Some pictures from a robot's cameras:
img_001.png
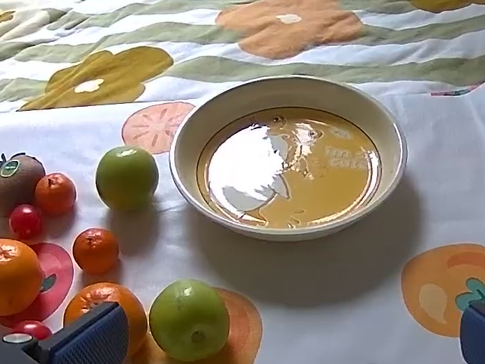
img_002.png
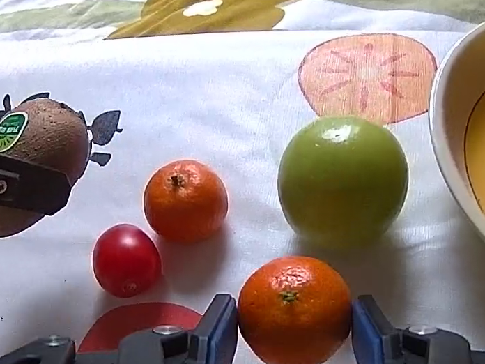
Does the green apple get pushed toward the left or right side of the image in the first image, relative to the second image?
Left.

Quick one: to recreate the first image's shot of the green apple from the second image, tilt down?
No.

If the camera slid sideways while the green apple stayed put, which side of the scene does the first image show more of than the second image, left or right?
Right.

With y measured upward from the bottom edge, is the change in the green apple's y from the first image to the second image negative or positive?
Positive.

